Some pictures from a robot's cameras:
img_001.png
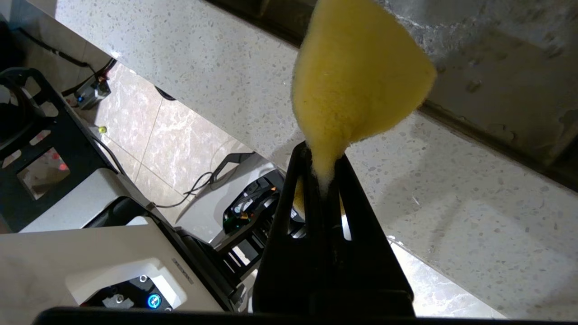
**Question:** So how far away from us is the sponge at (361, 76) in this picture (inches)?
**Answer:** 4.1

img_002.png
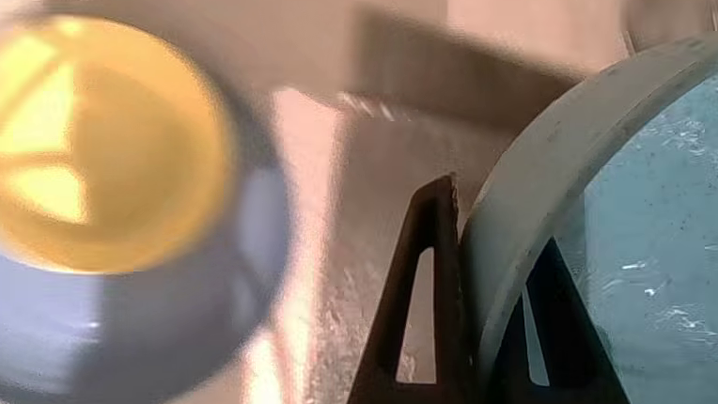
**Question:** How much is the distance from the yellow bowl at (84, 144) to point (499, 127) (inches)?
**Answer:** 11.4

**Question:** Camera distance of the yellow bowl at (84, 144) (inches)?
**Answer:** 13.3

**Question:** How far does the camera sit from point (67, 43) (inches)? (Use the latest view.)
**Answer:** 12.1

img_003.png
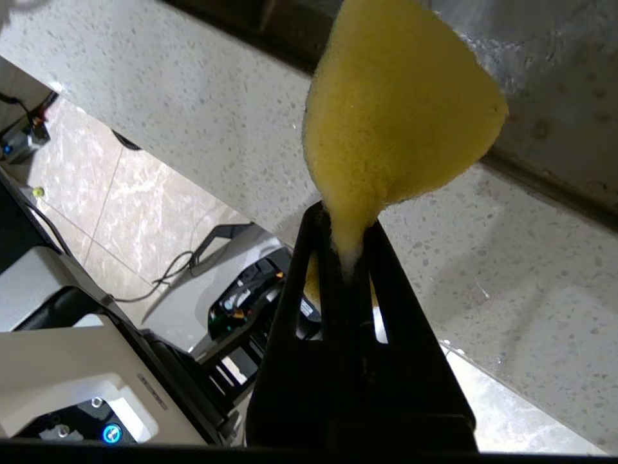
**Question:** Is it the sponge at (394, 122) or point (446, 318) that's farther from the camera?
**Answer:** point (446, 318)

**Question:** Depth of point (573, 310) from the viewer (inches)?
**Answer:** 8.7

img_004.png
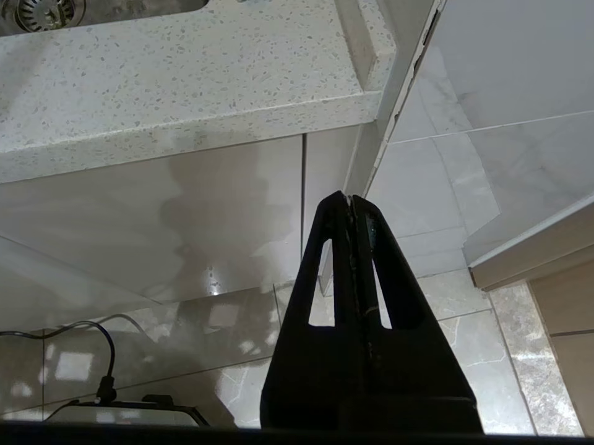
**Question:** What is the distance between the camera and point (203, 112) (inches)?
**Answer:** 11.2

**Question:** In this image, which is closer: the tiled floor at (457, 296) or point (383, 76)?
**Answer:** point (383, 76)

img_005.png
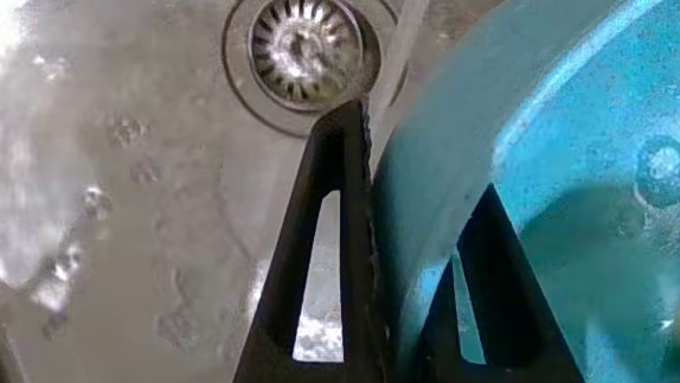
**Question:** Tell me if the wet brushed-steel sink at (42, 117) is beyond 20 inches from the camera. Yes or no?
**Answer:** No.

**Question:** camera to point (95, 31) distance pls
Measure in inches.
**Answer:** 17.9

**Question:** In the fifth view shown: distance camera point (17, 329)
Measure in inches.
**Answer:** 15.8

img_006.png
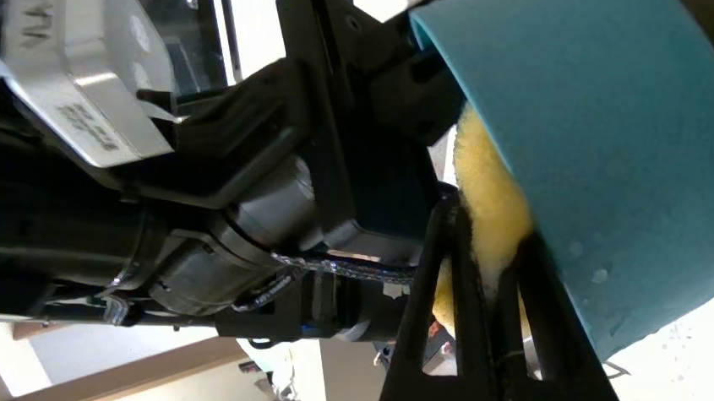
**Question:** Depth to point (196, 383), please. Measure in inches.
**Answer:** 136.2

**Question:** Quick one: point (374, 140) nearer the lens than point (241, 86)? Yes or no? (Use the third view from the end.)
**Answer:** No.

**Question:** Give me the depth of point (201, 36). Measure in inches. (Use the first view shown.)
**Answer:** 11.0

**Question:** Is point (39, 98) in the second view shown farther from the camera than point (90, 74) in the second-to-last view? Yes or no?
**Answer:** No.

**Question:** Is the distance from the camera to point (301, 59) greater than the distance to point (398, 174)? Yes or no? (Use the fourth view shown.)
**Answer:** No.

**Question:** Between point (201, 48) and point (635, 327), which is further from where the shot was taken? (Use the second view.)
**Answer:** point (201, 48)

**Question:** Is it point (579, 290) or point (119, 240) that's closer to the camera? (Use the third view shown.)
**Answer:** point (579, 290)

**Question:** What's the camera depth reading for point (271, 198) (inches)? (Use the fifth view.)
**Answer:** 17.5

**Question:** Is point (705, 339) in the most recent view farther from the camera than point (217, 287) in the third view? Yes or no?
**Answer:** No.

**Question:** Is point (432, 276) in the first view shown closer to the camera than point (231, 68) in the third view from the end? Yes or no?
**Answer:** No.

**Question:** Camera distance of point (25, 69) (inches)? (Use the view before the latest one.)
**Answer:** 17.4

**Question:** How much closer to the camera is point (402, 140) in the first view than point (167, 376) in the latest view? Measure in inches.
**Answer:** 126.4

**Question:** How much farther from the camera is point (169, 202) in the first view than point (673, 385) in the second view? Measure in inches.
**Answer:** 52.5

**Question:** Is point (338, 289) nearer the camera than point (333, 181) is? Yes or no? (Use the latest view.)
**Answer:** No.

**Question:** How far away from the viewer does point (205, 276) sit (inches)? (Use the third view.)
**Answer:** 42.9

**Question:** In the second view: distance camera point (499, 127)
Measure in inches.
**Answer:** 18.5

